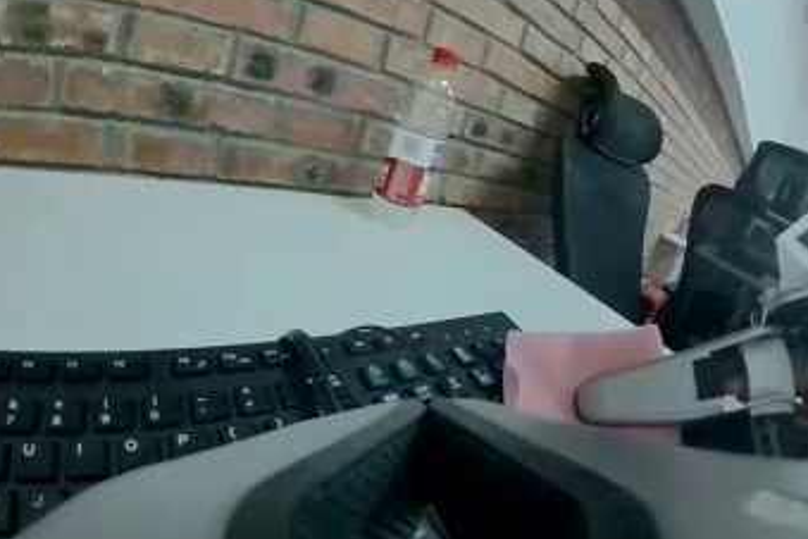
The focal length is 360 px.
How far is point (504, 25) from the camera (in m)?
0.540
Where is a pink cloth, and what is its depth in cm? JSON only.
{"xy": [547, 368], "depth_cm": 19.5}
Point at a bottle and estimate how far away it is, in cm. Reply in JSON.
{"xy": [420, 129], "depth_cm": 40.8}
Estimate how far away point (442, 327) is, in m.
0.238
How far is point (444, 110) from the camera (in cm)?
41.3
